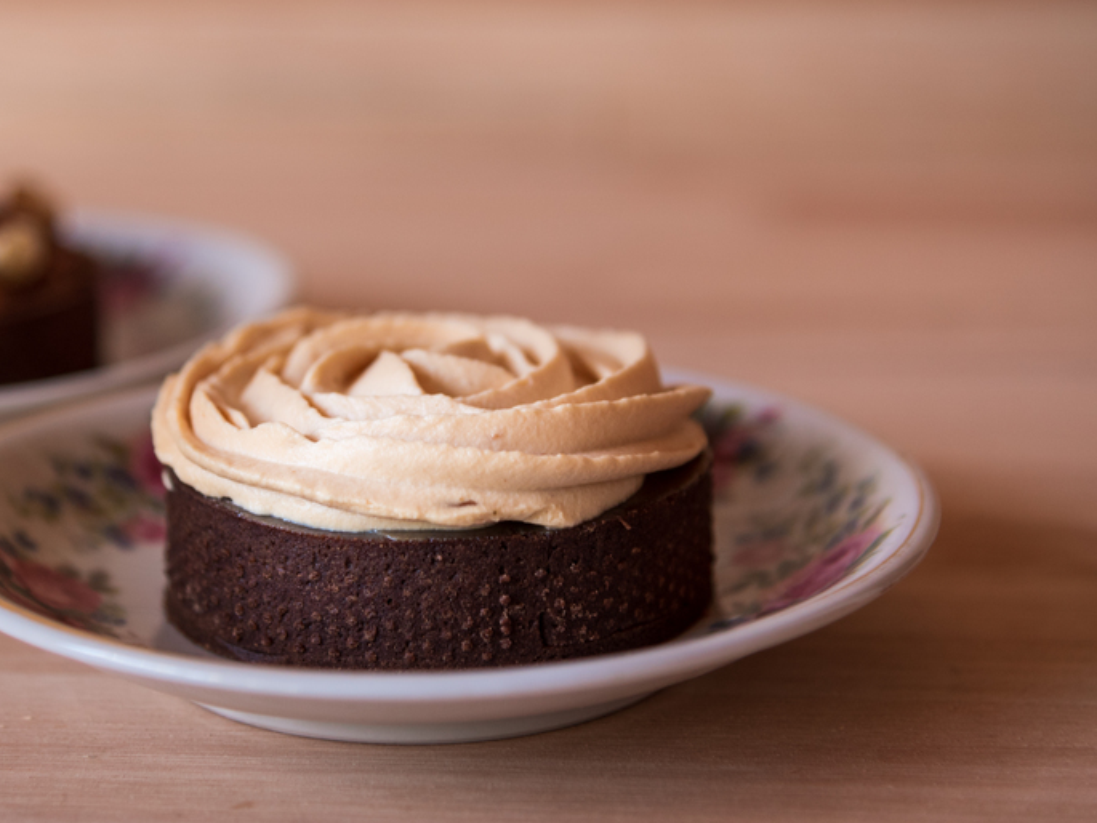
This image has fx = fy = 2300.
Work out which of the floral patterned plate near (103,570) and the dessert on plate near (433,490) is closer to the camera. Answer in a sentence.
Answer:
From the camera's viewpoint, the closer of the floral patterned plate near (103,570) and the dessert on plate near (433,490) is the dessert on plate.
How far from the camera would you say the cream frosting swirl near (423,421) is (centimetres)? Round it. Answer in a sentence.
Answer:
The cream frosting swirl near (423,421) is at a depth of 32 cm.
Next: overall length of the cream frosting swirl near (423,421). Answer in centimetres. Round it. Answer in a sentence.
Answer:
Along its longest axis, the cream frosting swirl near (423,421) measures 8 cm.
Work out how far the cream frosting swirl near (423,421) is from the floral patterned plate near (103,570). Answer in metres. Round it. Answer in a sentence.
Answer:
Going straight from the cream frosting swirl near (423,421) to the floral patterned plate near (103,570) covers 0.08 m.
